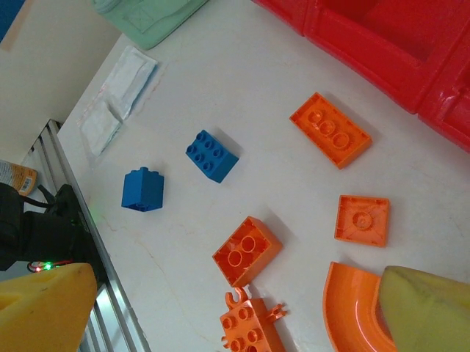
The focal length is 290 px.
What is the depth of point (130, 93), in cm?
43.2
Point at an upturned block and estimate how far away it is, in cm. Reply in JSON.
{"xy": [247, 251], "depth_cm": 22.6}
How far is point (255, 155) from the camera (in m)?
0.274
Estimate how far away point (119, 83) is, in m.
0.456
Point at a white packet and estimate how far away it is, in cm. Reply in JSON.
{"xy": [117, 99], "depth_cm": 44.7}
